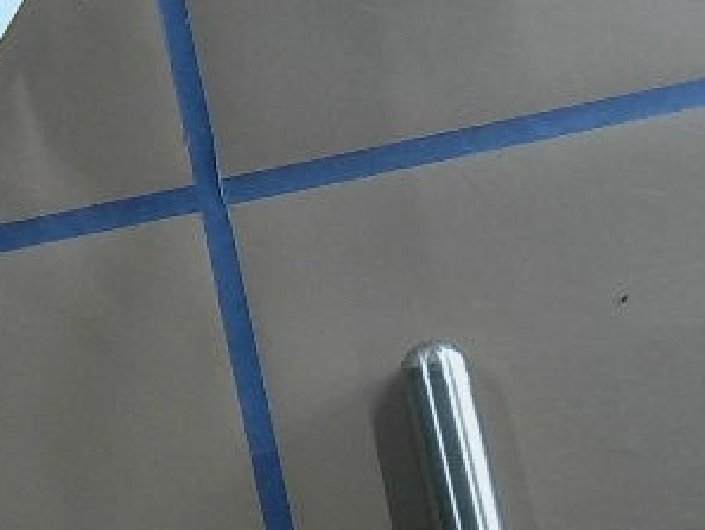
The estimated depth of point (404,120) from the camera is 40.1 cm.
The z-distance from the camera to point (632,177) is 39.8 cm.
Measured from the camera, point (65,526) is 37.9 cm away.
